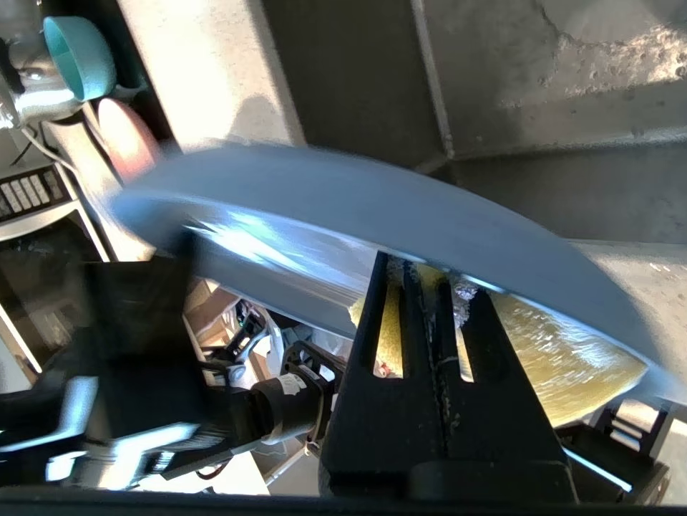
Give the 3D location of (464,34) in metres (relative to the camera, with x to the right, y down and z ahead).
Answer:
(0.136, -0.251, 0.506)

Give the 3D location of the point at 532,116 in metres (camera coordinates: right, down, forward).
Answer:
(0.206, -0.154, 0.485)

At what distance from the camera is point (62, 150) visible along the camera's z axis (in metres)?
1.24

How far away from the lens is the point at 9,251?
45.82 inches

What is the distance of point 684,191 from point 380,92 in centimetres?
32.8

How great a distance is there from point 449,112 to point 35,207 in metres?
1.09

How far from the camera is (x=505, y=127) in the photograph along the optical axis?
517 mm

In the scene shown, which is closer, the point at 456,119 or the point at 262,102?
the point at 262,102

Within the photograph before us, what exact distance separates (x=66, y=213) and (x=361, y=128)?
3.329 feet

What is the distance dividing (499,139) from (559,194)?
0.487 ft

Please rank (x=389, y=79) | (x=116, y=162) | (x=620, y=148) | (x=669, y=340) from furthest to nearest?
(x=116, y=162), (x=389, y=79), (x=620, y=148), (x=669, y=340)

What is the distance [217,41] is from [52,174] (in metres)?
0.95

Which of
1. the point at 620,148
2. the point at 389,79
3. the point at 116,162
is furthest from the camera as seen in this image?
the point at 116,162

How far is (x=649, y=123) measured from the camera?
0.40 metres

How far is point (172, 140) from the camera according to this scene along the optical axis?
0.70 m

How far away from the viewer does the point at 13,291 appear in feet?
3.86

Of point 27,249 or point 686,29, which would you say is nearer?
point 686,29

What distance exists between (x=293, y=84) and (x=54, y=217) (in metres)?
1.01

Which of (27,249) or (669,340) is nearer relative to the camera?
(669,340)

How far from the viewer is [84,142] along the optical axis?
107.0 cm

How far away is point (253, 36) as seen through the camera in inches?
17.21

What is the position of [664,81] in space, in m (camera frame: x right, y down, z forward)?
(0.280, -0.154, 0.378)

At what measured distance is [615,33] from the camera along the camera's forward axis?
39.1 cm
